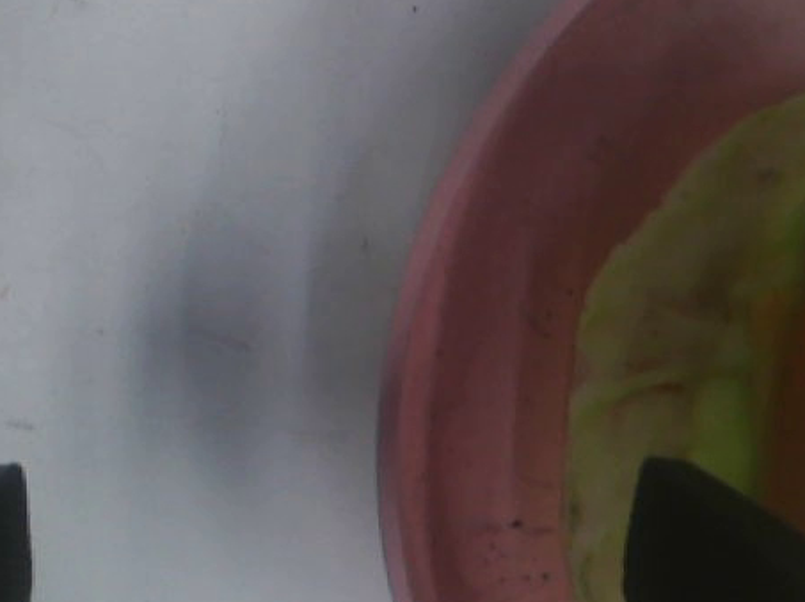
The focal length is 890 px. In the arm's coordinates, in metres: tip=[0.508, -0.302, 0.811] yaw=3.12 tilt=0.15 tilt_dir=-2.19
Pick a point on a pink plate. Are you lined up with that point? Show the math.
Pink plate: pixel (731, 9)
Where the gripper would land: (299, 386)
Gap right in the picture ≈ 0.077 m
Gap up in the picture ≈ 0.072 m
Picture right, in the arm's axes = (cos(yaw), sin(yaw)) = (cos(3.12), sin(3.12)) = (-1.000, 0.022)
Picture up, in the arm's axes = (-sin(yaw), cos(yaw)) = (-0.022, -1.000)
Move = gap right · picture right + gap up · picture up = 0.077 · (-1.000, 0.022) + 0.072 · (-0.022, -1.000) = (-0.079, -0.070) m
Target = tip + move = (0.508, -0.302) + (-0.079, -0.070) = (0.429, -0.372) m
Distance to move = √((-0.079)² + (-0.070)²) = 0.106 m
Lined up (within 0.02 m)? 0.106 ≥ 0.02, so no
